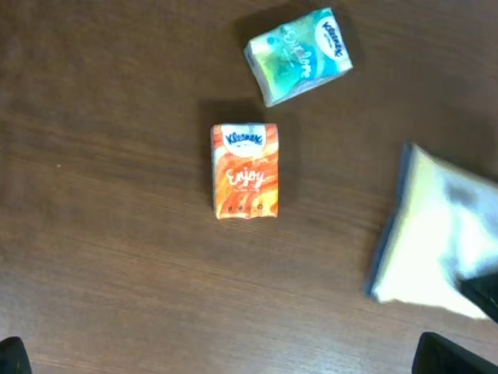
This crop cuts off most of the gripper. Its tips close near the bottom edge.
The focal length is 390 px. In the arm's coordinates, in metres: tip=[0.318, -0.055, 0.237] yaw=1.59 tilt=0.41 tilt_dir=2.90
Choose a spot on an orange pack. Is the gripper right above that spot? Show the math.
Orange pack: at (243, 141)
Where the gripper would land: (192, 241)
Error right in the image ≈ 0.039 m
Error up in the image ≈ 0.082 m
Image right, in the arm's axes = (cos(yaw), sin(yaw)) = (cos(1.59), sin(1.59)) = (-0.019, 1.000)
Image up, in the arm's axes = (-sin(yaw), cos(yaw)) = (-1.000, -0.019)
Move = error right × image right + error up × image up = 0.039 × (-0.019, 1.000) + 0.082 × (-1.000, -0.019) = (-0.083, 0.037) m
New position = tip + move = (0.318, -0.055) + (-0.083, 0.037) = (0.235, -0.018) m
Length of the move = √((-0.083)² + 0.037²) = 0.091 m
Lined up (within 0.02 m)? 0.091 ≥ 0.02, so no
